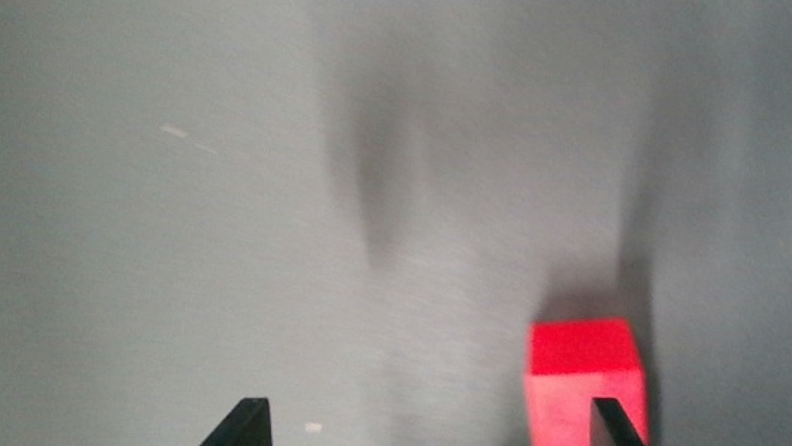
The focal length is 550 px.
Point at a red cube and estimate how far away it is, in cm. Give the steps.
Pixel: (579, 360)
Edge pixels: (525, 396), (644, 388)
Span in the image = sqrt((644 - 525)**2 + (396 - 388)**2) = 119 px
Physical span ~ 3.5 cm
Depth = focal length * physical span / span in the image = 550 * 3.5 / 119 = 16.2 cm
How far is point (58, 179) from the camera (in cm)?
20.3
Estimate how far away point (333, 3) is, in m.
0.175
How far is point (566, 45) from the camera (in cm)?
17.0
